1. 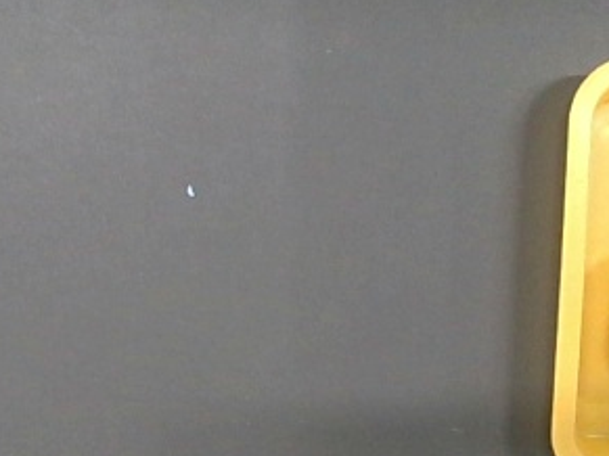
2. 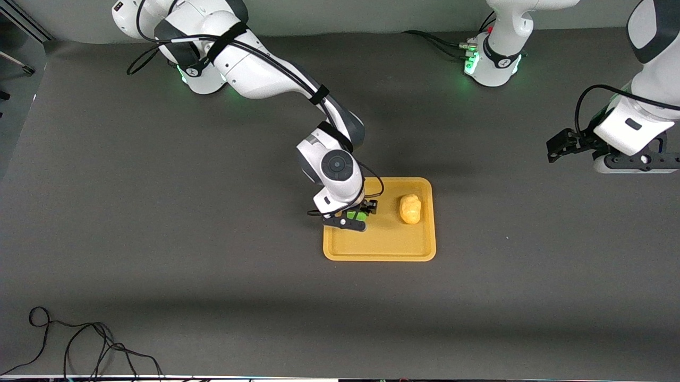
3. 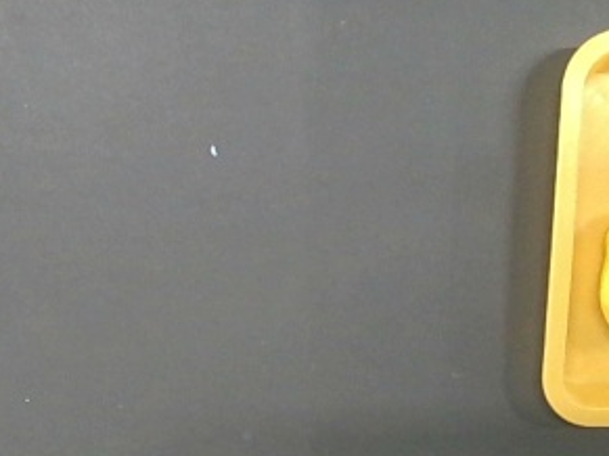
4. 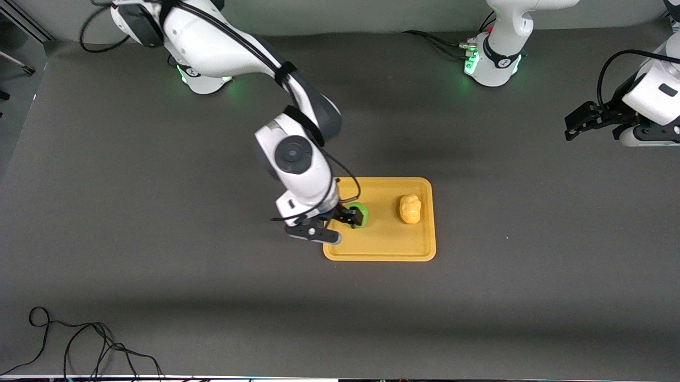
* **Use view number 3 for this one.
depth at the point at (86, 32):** 54.8 cm.
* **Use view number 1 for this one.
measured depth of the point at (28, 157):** 49.8 cm.
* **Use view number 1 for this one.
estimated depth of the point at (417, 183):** 52.4 cm.
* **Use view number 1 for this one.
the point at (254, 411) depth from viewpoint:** 51.7 cm.
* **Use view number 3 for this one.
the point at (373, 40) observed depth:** 56.8 cm.
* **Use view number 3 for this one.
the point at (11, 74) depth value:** 54.4 cm.
